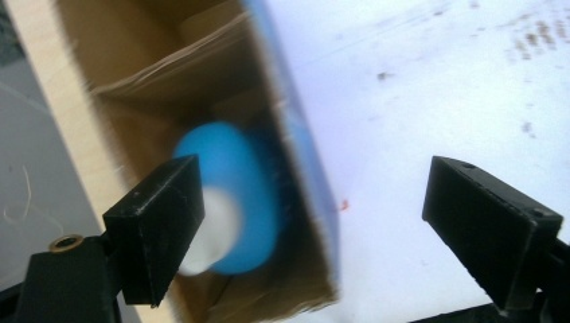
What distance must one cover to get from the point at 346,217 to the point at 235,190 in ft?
0.61

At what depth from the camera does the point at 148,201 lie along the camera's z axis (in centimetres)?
7.2

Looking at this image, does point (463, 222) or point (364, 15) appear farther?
point (364, 15)

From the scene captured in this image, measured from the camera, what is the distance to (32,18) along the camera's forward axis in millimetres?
358

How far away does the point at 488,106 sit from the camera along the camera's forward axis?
0.28 metres

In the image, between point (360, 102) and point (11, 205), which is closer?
point (360, 102)

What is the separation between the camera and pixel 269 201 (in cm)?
16.5

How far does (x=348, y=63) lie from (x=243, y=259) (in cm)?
21.7

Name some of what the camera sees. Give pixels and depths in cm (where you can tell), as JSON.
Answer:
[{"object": "box", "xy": [296, 141]}, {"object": "white sheet", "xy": [430, 86], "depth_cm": 28.2}]

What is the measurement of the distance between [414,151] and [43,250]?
1.49 metres

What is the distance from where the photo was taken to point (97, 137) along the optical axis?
0.36 metres

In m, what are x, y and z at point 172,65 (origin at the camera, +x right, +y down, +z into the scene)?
(-0.061, -0.053, 0.159)

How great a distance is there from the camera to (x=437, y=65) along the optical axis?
10.97 inches

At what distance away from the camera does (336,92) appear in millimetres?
295

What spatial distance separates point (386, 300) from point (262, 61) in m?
0.29

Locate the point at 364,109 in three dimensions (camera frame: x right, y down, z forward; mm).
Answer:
(80, -52, 294)

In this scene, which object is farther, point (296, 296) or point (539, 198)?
point (539, 198)

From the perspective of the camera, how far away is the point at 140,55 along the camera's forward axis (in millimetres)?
215
